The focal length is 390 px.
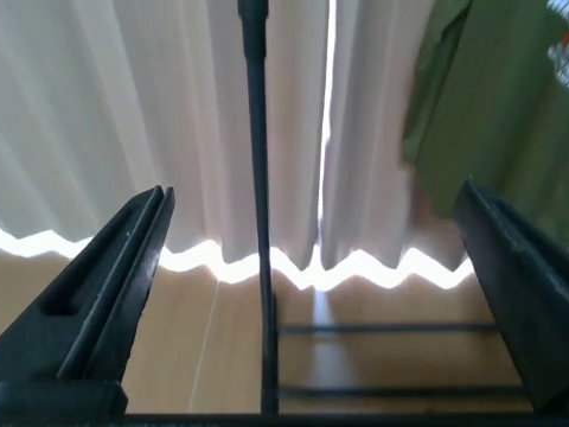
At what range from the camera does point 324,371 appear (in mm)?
935

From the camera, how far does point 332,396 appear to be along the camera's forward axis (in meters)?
0.900

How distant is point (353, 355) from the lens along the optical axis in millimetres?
958

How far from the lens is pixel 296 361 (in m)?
0.953

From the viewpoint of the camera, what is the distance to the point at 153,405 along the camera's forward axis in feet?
2.950

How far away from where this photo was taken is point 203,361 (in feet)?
3.161
